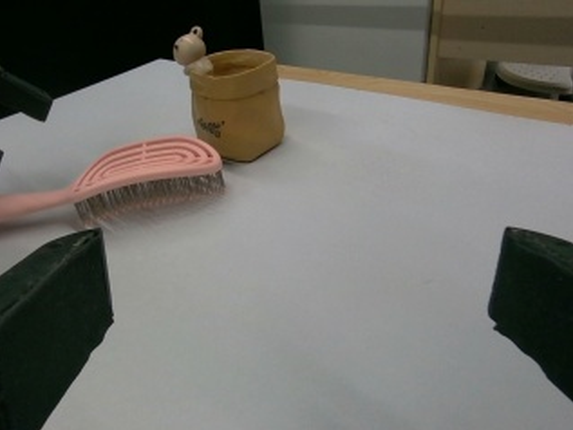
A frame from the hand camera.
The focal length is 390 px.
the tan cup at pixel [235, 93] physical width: 7.7 centimeters
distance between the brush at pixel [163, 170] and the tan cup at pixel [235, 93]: 8.5 centimeters
